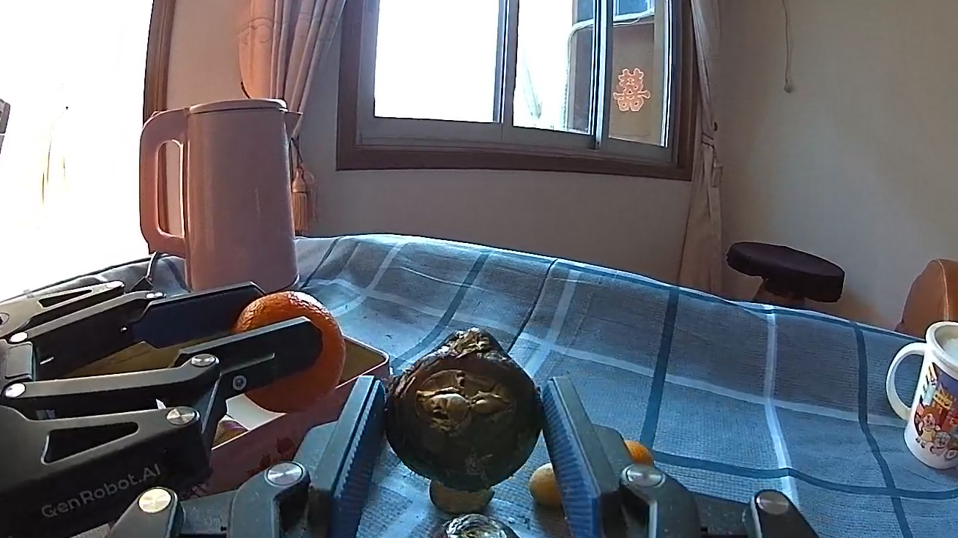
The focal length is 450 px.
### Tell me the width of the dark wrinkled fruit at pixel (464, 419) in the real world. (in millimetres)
around 40 millimetres

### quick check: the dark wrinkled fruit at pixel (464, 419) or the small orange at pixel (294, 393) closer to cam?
the dark wrinkled fruit

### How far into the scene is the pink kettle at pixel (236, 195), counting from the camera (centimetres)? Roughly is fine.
around 44 centimetres

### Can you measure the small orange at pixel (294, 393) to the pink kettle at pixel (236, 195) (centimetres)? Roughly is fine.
around 36 centimetres

